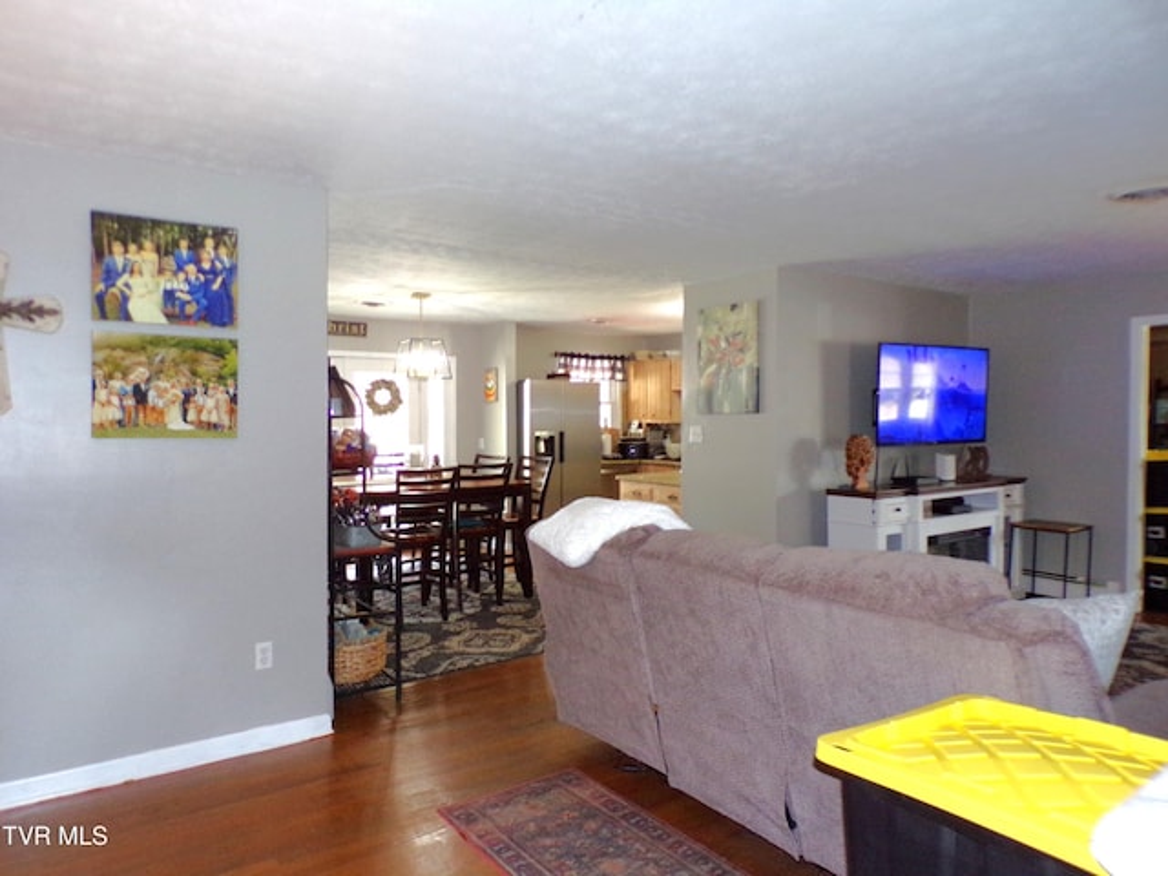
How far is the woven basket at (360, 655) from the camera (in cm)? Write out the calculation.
Endpoints: (385, 631), (336, 685)
Real size ≈ 34.0 cm
Size in pixels = sqrt((385 - 336)^2 + (685 - 631)^2) = 73 px
Focal length ≈ 780 px
Distance = focal length * real size / size in pixels = 780 * 34.0 / 73 = 363.3 cm
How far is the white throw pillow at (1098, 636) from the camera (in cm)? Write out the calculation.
Endpoints: (1024, 600), (1138, 600)
Real size ≈ 25.1 cm
Size in pixels = 1138 - 1024 = 114 px
Distance = focal length * real size / size in pixels = 780 * 25.1 / 114 = 171.7 cm
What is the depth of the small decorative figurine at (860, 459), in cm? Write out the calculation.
Endpoints: (859, 434), (859, 491)
Real size ≈ 37.3 cm
Size in pixels = 491 - 434 = 57 px
Distance = focal length * real size / size in pixels = 780 * 37.3 / 57 = 510.4 cm
